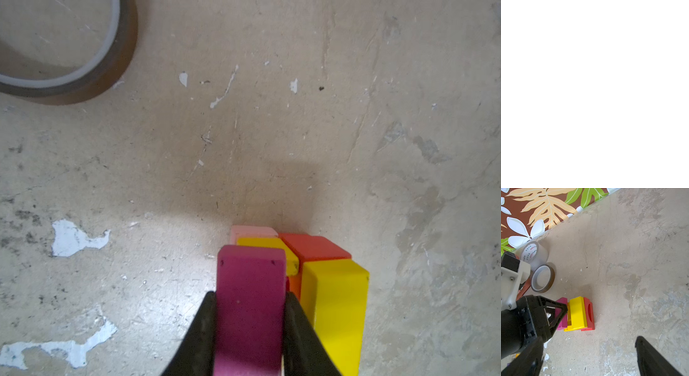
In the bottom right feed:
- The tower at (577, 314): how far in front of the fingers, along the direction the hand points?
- 113 millimeters
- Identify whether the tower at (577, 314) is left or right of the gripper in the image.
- left
